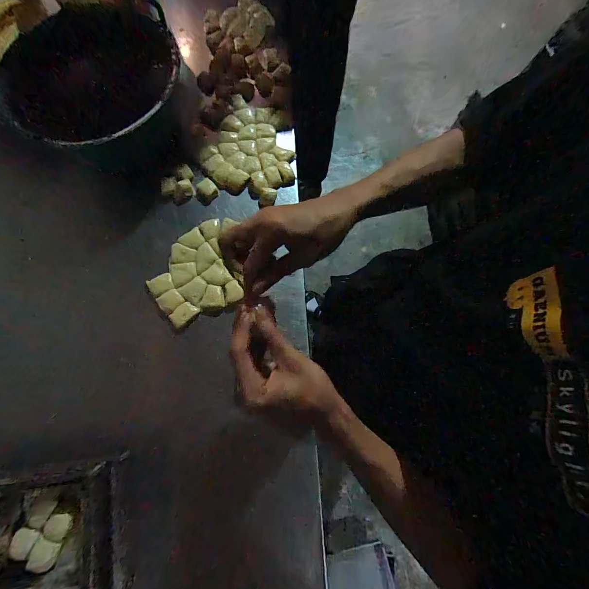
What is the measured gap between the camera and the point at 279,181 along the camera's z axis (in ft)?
1.864

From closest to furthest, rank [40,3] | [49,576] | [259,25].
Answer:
[49,576] < [40,3] < [259,25]

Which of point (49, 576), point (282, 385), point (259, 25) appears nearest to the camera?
point (282, 385)

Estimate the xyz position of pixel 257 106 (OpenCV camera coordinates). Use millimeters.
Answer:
(-80, -397, 613)

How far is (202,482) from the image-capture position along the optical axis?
1.673 ft

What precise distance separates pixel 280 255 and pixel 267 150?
0.379m

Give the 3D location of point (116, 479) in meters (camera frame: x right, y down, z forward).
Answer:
(-0.262, 0.270, 0.441)

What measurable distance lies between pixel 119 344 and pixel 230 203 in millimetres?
335

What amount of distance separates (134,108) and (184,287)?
46.1 cm

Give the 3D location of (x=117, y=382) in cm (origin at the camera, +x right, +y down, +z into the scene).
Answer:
(-31.7, 15.6, 52.9)

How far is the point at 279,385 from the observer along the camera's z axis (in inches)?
11.05

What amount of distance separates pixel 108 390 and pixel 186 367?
134 millimetres

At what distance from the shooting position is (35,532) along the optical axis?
376mm

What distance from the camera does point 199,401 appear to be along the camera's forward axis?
0.558 metres

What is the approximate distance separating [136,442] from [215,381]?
0.156 metres

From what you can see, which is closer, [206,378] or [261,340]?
[261,340]

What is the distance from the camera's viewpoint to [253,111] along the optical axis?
601mm

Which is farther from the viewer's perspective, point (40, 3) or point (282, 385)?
point (40, 3)

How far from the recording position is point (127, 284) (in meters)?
0.568

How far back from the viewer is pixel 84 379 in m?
0.516

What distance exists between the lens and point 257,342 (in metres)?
0.296

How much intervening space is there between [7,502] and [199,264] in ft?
1.312
